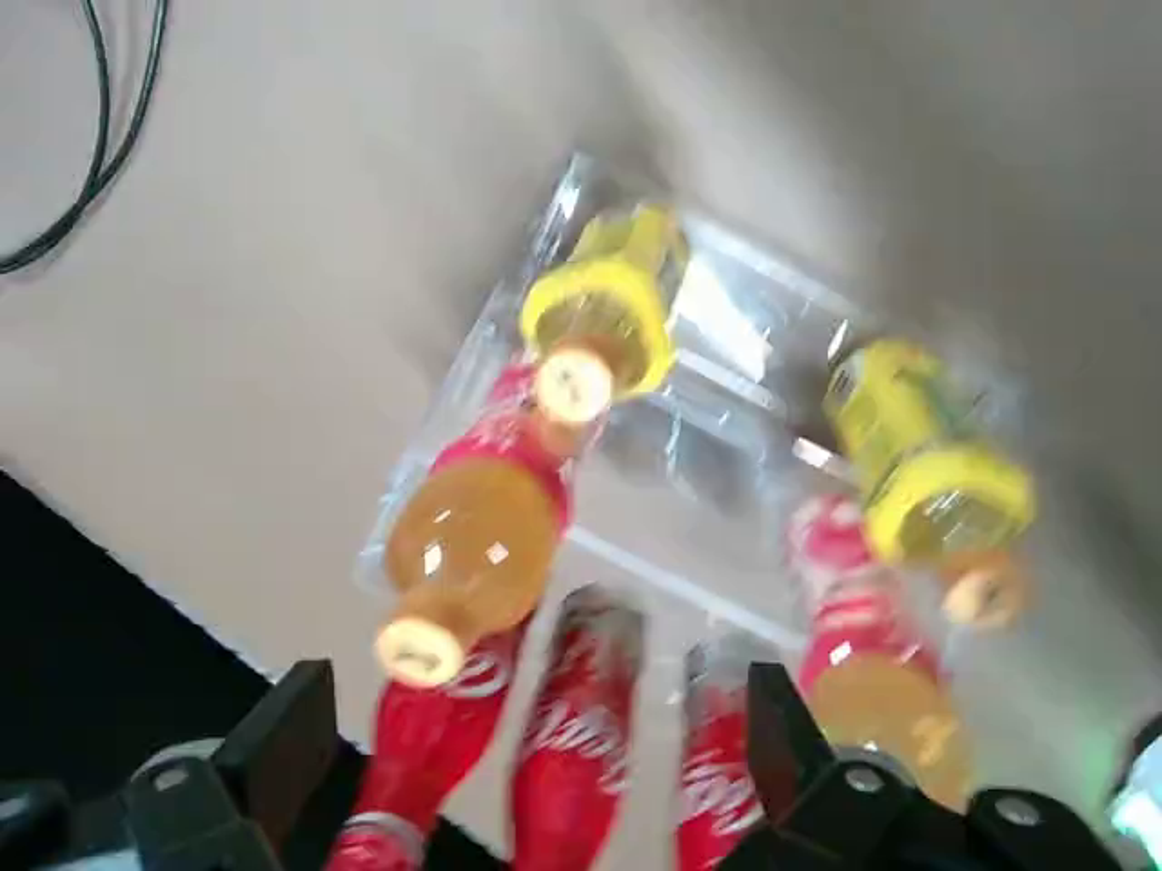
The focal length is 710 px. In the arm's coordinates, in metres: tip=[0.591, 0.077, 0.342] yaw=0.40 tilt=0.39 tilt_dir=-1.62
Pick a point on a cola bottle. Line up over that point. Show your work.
Cola bottle: at (571, 775)
Going straight down, the gripper lands at: (639, 389)
Error right in the picture ≈ -0.014 m
Error up in the picture ≈ -0.138 m
Picture right, in the arm's axes = (cos(yaw), sin(yaw)) = (cos(0.40), sin(0.40)) = (0.921, 0.389)
Picture up, in the arm's axes = (-sin(yaw), cos(yaw)) = (-0.389, 0.921)
Move = error right * picture right + error up * picture up = -0.014 * (0.921, 0.389) + (-0.138) * (-0.389, 0.921) = (0.041, -0.133) m
Target = tip + move = (0.591, 0.077) + (0.041, -0.133) = (0.632, -0.056) m
Length of the move = sqrt(0.041^2 + (-0.133)^2) = 0.139 m
Lined up before moving (within 0.02 m)? 0.139 >= 0.02, so no
